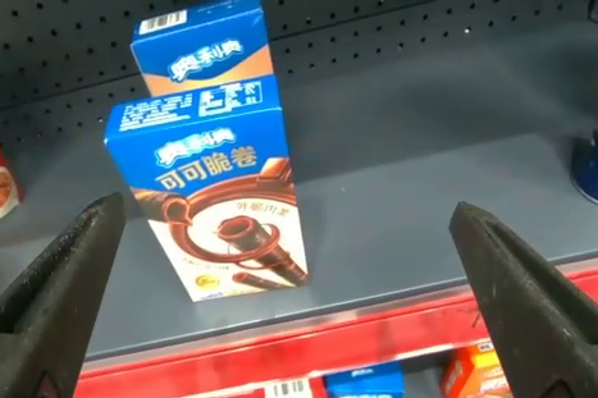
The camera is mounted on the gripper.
(1) Set the gripper width for the blue biscuit box at column 196, row 141: how wide is it, in mm?
Solution: 83 mm
(2) Tell which is farther away: the blue biscuit box at column 196, row 141 or the red shelf lip at column 421, row 325.
Solution: The red shelf lip
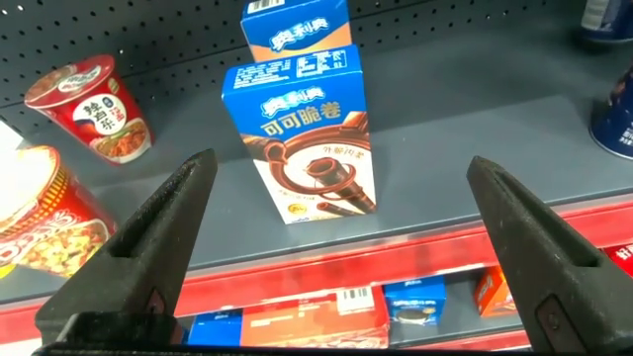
(3) Tell which is farther away: the red box at column 339, row 319 or the red shelf lip at column 352, row 265.
Solution: The red box
